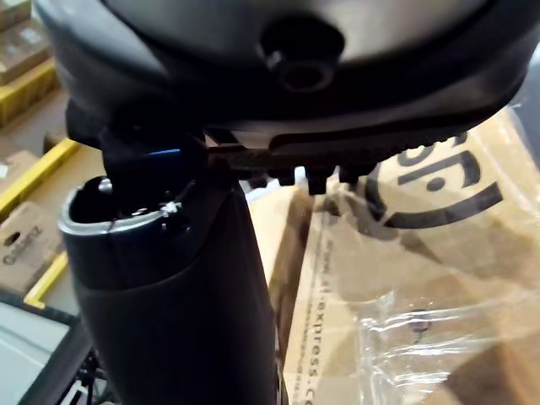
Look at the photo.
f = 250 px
Operator: Roughly how much farther back than the surface at <527, 61> is the surface at <434, 319> in m? Roughly is fine.
Robot: 0.05m
Operator: What's the camera depth reading for the surface at <328, 352> in m? Roughly is fine.
Robot: 0.12m
Operator: Who is nearer to the camera, the surface at <317, 144> or the surface at <347, 207>?
Robot: the surface at <317, 144>
Operator: which one is more distant the surface at <353, 348> or the surface at <208, 156>
Robot: the surface at <353, 348>
